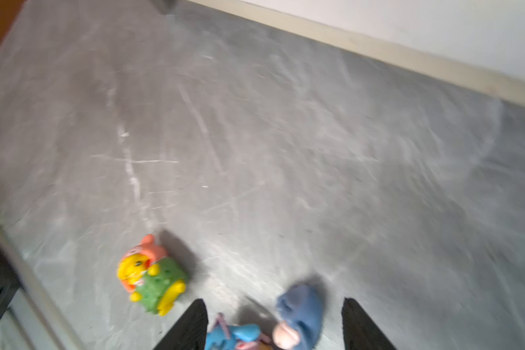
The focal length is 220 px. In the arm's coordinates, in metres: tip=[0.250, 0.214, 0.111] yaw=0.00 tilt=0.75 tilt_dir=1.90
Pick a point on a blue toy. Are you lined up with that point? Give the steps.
Blue toy: pixel (234, 349)
Going straight down, the gripper lands at: (309, 277)
Offset right in the picture ≈ -0.052 m
Offset up in the picture ≈ -0.045 m
Picture right, in the arm's axes = (cos(yaw), sin(yaw)) = (cos(0.00), sin(0.00)) = (1.000, 0.000)
Picture up, in the arm's axes = (-sin(yaw), cos(yaw)) = (0.000, 1.000)
Move = offset right × picture right + offset up × picture up = -0.052 × (1.000, 0.000) + (-0.045) × (0.000, 1.000) = (-0.052, -0.045) m
New position = tip + move = (0.250, 0.214) + (-0.052, -0.045) = (0.198, 0.169) m
Distance to move = √((-0.052)² + (-0.045)²) = 0.069 m
Lined up (within 0.02 m)? 0.069 ≥ 0.02, so no
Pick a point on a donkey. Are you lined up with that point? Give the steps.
Donkey: pixel (299, 321)
Going straight down, the gripper lands at: (309, 277)
Offset right in the picture ≈ -0.003 m
Offset up in the picture ≈ -0.023 m
Picture right, in the arm's axes = (cos(yaw), sin(yaw)) = (cos(0.00), sin(0.00)) = (1.000, 0.000)
Picture up, in the arm's axes = (-sin(yaw), cos(yaw)) = (0.000, 1.000)
Move = offset right × picture right + offset up × picture up = -0.003 × (1.000, 0.000) + (-0.023) × (0.000, 1.000) = (-0.003, -0.023) m
New position = tip + move = (0.250, 0.214) + (-0.003, -0.023) = (0.247, 0.191) m
Distance to move = √((-0.003)² + (-0.023)²) = 0.023 m
Lined up (within 0.02 m)? 0.023 ≥ 0.02, so no
